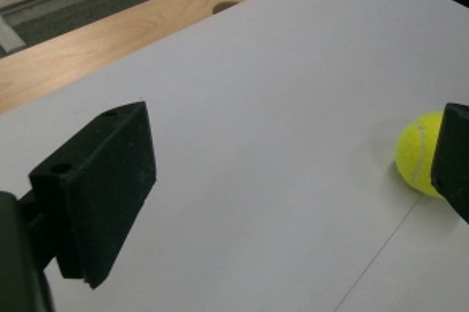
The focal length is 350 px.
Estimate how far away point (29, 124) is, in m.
0.29
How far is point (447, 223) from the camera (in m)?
0.27
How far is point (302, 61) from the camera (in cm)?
37.4
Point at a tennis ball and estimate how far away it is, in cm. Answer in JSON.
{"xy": [418, 139], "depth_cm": 25.6}
